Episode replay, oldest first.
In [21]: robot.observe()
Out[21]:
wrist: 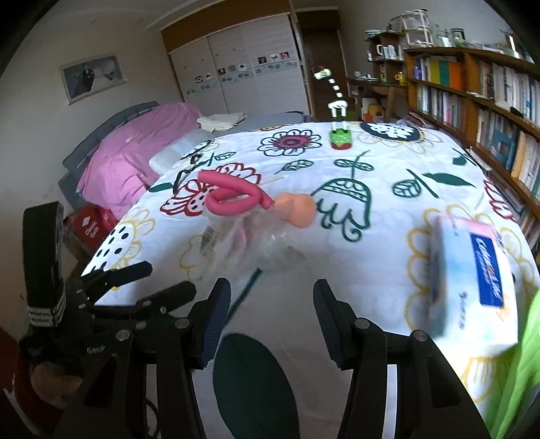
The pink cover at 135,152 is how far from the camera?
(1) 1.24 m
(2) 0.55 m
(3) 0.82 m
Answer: (1) 1.24 m
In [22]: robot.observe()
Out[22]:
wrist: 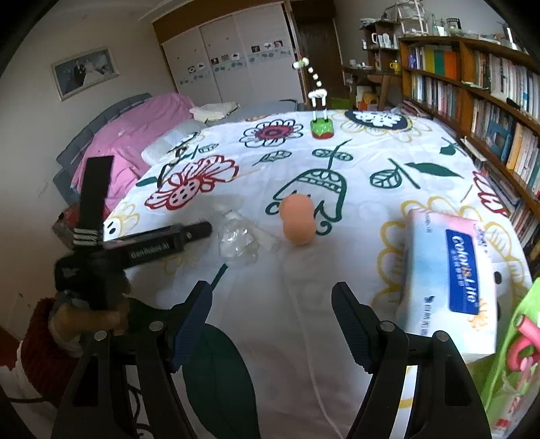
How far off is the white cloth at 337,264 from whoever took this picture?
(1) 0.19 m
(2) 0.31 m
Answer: (1) 0.19 m
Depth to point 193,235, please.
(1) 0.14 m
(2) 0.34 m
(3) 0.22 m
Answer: (3) 0.22 m
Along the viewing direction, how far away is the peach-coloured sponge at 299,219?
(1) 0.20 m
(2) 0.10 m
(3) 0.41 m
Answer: (1) 0.20 m
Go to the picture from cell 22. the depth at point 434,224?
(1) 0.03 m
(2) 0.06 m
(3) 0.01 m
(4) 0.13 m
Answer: (4) 0.13 m
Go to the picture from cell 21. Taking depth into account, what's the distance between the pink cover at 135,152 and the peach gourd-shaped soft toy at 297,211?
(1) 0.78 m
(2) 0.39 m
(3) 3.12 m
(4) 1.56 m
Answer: (4) 1.56 m
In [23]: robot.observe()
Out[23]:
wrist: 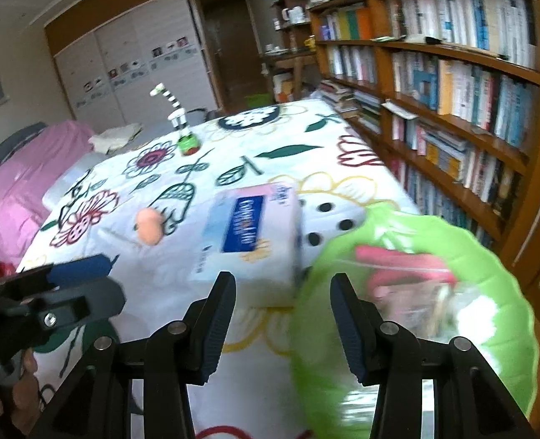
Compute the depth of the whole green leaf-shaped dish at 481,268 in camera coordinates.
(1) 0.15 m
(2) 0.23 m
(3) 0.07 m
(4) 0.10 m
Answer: (1) 0.15 m
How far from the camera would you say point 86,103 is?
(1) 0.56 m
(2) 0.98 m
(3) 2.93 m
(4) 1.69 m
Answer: (3) 2.93 m
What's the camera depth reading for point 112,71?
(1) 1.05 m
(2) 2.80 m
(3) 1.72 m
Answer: (2) 2.80 m
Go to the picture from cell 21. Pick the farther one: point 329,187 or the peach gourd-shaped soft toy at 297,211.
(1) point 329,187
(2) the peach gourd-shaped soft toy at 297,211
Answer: (1) point 329,187
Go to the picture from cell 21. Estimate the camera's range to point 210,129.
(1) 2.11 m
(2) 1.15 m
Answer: (1) 2.11 m
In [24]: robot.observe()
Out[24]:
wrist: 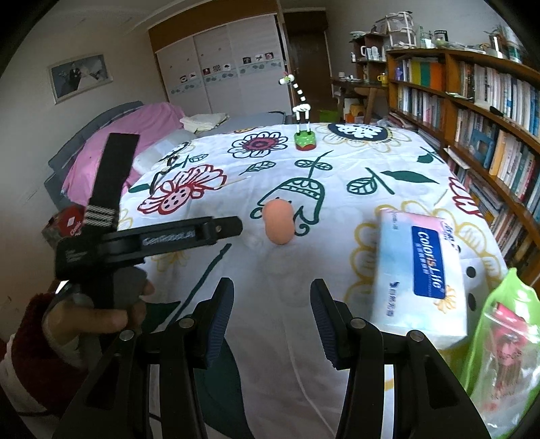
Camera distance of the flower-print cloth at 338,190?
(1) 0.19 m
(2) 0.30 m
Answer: (2) 0.30 m
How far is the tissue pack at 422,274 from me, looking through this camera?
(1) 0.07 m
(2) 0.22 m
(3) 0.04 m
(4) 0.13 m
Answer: (4) 0.13 m
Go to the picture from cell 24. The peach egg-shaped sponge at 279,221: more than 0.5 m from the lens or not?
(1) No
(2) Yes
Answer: (1) No
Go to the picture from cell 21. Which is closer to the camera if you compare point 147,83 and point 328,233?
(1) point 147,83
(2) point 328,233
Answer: (2) point 328,233
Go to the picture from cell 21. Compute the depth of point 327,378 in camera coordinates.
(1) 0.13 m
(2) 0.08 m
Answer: (1) 0.13 m
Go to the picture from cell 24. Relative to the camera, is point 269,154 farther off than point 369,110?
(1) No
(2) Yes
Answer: (1) No
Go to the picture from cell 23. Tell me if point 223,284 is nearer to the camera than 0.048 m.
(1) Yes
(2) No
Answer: (2) No
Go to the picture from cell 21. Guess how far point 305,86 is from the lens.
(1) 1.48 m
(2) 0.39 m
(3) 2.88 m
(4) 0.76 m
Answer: (3) 2.88 m
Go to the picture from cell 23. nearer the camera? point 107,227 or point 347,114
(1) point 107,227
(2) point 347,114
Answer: (1) point 107,227
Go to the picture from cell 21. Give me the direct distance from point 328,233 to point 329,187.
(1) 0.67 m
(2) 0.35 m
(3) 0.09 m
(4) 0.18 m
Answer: (3) 0.09 m
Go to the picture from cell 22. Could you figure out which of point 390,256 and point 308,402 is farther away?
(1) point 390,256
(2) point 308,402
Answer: (1) point 390,256
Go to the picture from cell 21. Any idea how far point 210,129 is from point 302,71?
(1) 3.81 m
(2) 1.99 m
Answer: (2) 1.99 m
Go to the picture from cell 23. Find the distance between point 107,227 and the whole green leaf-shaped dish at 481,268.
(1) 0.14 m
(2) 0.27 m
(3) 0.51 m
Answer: (3) 0.51 m
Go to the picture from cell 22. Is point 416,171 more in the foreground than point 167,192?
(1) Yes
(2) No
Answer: (1) Yes
